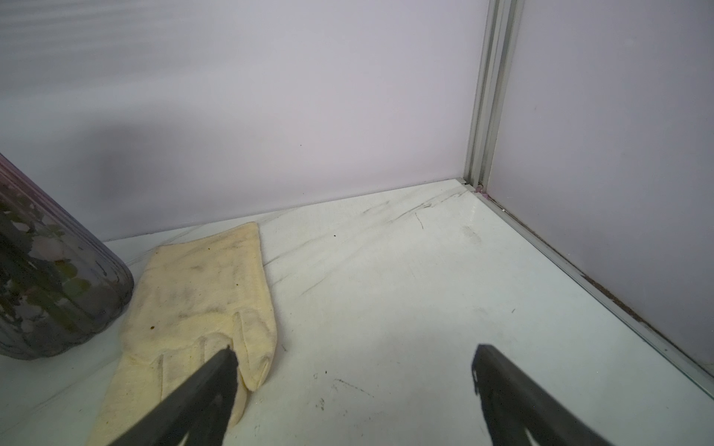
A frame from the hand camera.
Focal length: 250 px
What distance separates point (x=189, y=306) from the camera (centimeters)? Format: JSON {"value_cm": 25.0}
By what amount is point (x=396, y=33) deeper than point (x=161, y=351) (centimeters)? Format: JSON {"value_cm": 14.2}
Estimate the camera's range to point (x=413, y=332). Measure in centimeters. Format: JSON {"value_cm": 21.9}
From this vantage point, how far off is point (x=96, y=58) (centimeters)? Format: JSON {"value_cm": 30.5}
